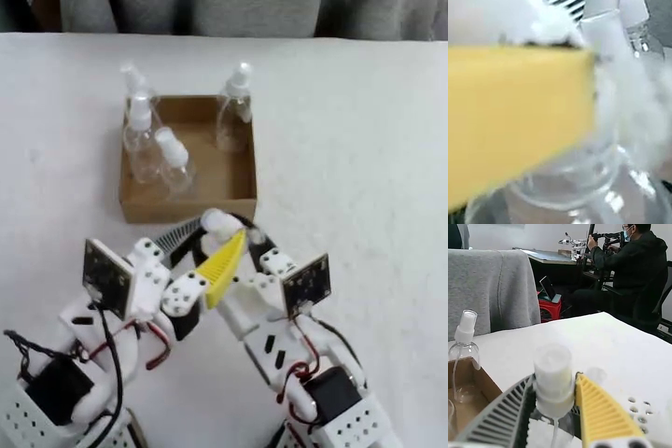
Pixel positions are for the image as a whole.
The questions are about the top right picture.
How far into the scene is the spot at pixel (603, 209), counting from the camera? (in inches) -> Approximately 4.0 inches
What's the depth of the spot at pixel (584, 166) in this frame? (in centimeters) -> Approximately 9.7 centimeters
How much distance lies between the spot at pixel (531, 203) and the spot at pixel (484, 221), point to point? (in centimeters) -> Approximately 1.2 centimeters
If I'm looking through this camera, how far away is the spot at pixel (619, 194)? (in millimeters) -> Approximately 102 millimeters
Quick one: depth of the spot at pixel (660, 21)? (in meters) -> Approximately 0.560 meters
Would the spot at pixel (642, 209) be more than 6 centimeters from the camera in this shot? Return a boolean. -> True
